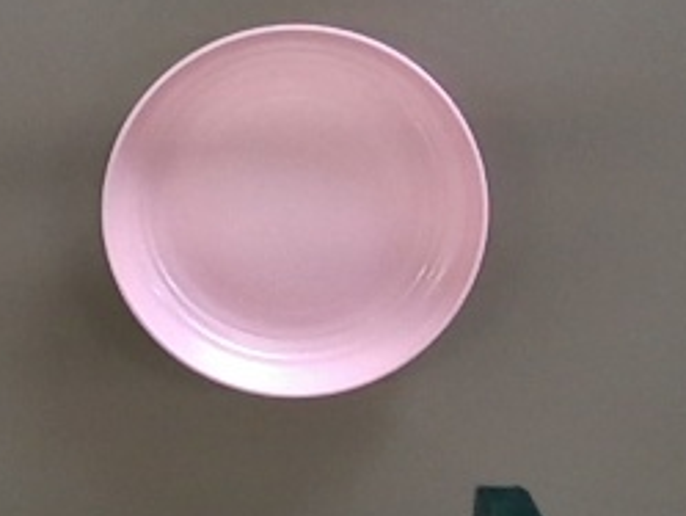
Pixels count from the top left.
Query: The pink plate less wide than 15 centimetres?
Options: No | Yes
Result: No
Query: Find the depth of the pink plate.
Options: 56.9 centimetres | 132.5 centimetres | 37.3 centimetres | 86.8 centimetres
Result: 56.9 centimetres
